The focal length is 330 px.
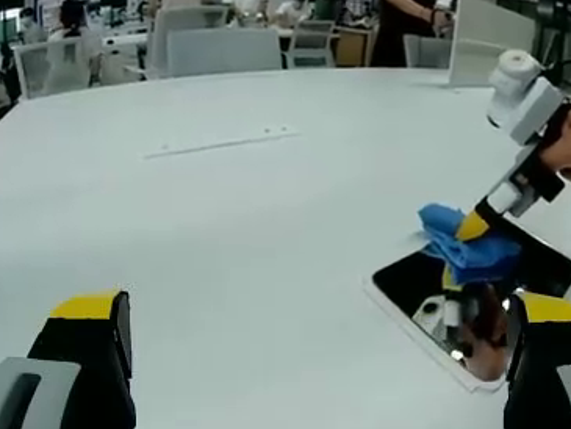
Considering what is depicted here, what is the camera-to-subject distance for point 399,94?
0.973 meters

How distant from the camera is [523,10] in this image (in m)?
3.566

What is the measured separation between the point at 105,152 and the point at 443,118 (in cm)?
80.3

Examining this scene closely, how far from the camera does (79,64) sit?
1.499m

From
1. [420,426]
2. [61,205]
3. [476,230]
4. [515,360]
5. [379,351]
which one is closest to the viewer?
[515,360]

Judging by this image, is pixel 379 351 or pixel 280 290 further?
pixel 280 290

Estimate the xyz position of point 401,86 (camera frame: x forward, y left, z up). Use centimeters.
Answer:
(107.4, -41.4, 45.1)

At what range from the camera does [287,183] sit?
1.573 ft

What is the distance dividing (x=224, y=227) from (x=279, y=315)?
0.477ft

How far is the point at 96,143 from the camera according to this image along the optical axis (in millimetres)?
614

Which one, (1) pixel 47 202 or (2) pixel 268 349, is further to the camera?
(1) pixel 47 202

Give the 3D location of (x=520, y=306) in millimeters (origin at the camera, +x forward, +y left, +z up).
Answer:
(86, -75, -33)

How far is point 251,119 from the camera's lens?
0.722m

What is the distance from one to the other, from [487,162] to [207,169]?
51.5 centimetres

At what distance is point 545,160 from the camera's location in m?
0.222

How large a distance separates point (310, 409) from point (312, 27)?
10.872 ft

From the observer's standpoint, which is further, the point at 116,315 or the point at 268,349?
the point at 268,349

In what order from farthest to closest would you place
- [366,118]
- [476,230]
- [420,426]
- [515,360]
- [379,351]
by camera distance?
[366,118] > [476,230] > [379,351] > [420,426] > [515,360]

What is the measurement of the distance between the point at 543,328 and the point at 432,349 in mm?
194

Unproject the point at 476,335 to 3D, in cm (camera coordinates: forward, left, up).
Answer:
(24.3, -16.3, -11.3)

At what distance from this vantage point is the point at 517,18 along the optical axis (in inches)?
39.55

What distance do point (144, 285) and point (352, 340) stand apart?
0.203 metres

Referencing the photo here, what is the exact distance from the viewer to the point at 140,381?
0.720ft
